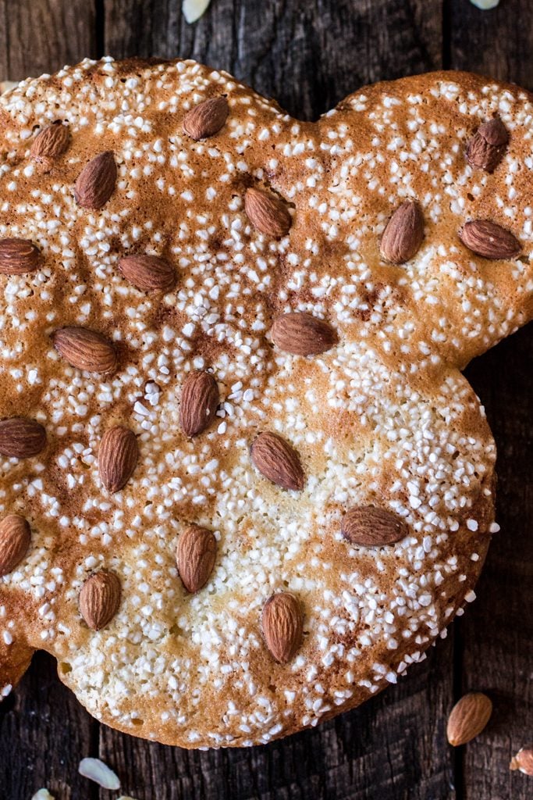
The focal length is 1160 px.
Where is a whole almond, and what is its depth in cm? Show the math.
Location: (196, 557)
Endpoints: (193, 593), (198, 526)
Apparent size = √((198 − 193)² + (593 − 526)²) = 67 px
True size ≈ 2.3 cm
Distance from the camera = focal length × true size ÷ apparent size = 1160 × 2.3 ÷ 67 = 39.8 cm
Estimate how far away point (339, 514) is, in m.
0.398
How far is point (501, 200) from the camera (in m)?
0.403
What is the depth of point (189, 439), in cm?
40.3
